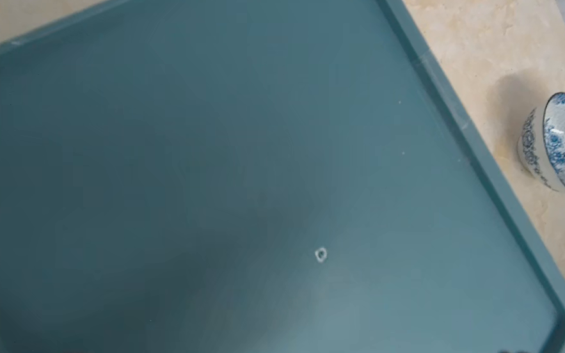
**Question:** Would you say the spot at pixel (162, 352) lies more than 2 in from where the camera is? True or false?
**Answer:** true

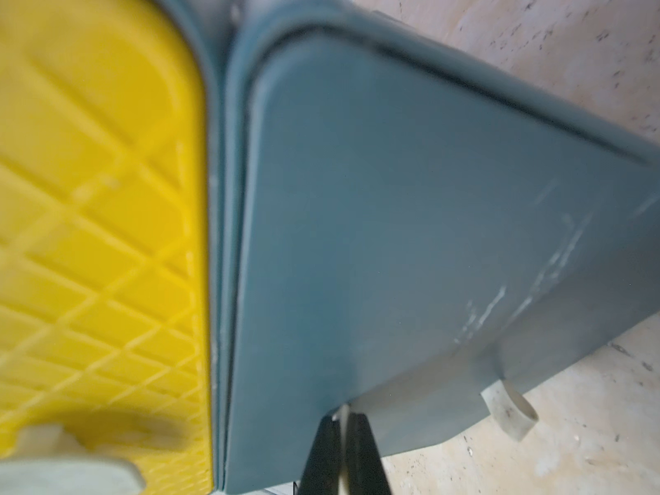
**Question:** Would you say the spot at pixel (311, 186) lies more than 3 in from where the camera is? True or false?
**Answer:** false

